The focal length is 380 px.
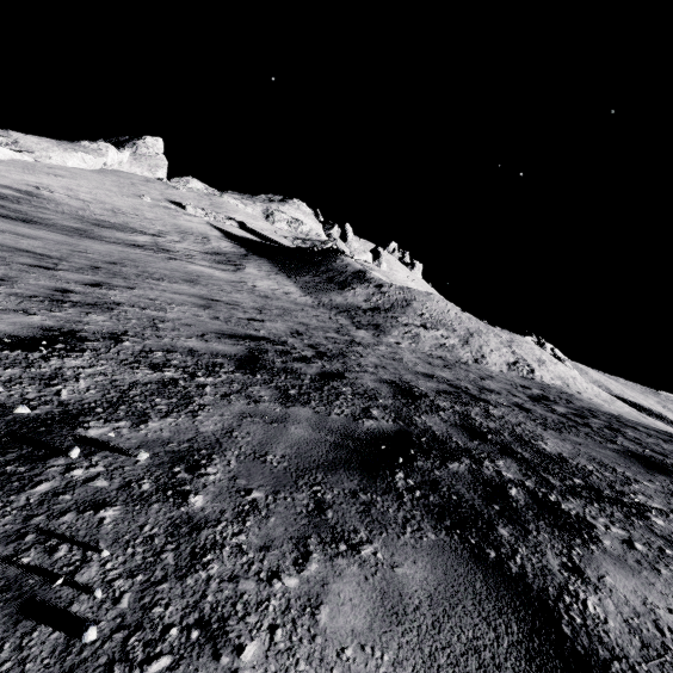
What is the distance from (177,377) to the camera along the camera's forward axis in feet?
11.4

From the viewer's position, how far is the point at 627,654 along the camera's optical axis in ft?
4.69

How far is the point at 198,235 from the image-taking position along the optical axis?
28.9m

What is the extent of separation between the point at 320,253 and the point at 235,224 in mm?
12769

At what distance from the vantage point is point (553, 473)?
3218 millimetres

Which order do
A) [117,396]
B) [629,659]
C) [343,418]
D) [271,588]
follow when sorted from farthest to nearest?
[343,418]
[117,396]
[629,659]
[271,588]

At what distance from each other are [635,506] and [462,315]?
21.5 meters

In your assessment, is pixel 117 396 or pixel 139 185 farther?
pixel 139 185

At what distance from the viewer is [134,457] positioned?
6.42 ft

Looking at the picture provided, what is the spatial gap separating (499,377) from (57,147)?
133 ft

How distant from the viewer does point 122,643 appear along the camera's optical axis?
1010mm

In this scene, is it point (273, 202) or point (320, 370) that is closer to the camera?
point (320, 370)

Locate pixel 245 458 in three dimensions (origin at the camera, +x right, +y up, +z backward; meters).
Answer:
(-0.53, -0.71, -2.22)

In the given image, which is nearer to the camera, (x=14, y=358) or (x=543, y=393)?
(x=14, y=358)

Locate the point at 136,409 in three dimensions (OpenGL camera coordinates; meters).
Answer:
(-1.36, -0.50, -2.57)

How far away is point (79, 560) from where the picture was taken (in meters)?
1.24

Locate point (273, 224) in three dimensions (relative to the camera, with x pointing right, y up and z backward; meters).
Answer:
(-7.81, 13.91, -47.32)

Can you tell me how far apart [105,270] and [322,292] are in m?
12.0

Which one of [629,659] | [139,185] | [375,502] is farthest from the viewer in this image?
[139,185]

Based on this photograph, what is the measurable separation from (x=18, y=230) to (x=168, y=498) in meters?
12.4

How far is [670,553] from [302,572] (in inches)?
88.6

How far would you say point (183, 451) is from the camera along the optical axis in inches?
84.1

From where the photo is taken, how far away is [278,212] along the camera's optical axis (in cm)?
4928
